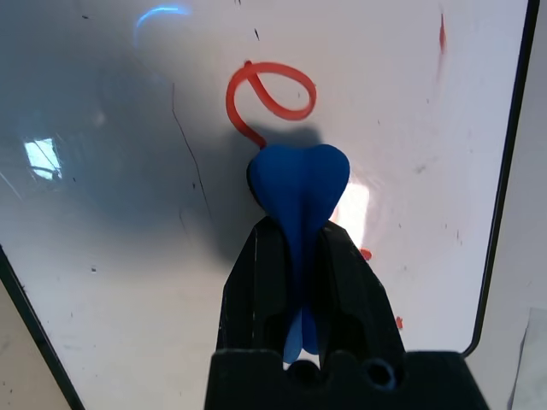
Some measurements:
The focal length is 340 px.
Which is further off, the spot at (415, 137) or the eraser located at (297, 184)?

the spot at (415, 137)

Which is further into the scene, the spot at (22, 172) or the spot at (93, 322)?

the spot at (93, 322)

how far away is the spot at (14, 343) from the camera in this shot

about 12.8 centimeters

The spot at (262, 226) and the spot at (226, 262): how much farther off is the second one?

about 3.4 centimeters

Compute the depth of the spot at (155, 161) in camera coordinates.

about 12.3 centimeters

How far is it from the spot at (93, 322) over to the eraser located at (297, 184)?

about 10.4 centimeters

